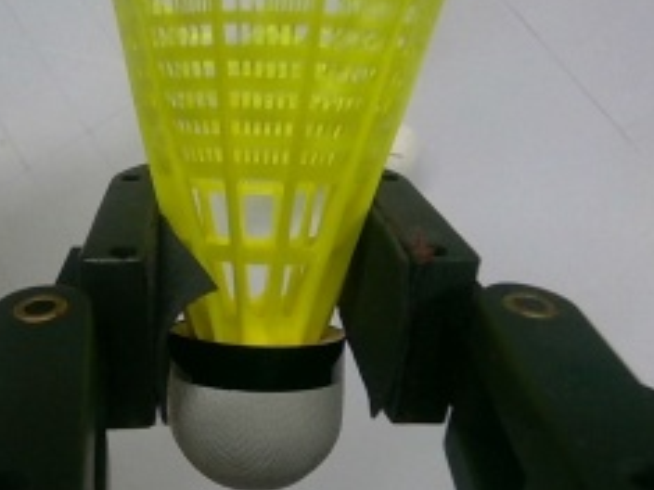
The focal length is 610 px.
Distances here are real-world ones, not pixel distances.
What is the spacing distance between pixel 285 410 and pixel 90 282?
1.38 inches

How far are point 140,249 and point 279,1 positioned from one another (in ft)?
0.12

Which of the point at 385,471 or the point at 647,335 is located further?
the point at 647,335

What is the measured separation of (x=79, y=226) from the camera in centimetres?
23.5

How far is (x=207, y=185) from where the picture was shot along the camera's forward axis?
84 mm

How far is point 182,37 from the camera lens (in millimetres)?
75

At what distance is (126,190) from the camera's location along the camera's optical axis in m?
0.10

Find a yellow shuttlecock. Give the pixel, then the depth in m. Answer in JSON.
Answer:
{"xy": [265, 179], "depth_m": 0.085}

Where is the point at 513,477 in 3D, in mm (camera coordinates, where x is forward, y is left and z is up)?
(73, -21, -27)

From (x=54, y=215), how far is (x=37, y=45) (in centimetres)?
7.9

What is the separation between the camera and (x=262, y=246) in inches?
3.50

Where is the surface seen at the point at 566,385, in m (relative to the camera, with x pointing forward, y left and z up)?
(0.069, -0.025, -0.015)

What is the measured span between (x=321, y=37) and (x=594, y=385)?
0.165 ft

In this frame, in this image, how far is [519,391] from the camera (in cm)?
6.9

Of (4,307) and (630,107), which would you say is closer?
(4,307)

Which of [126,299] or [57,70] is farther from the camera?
[57,70]

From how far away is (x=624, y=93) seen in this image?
0.28 metres

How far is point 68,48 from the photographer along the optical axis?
251 millimetres
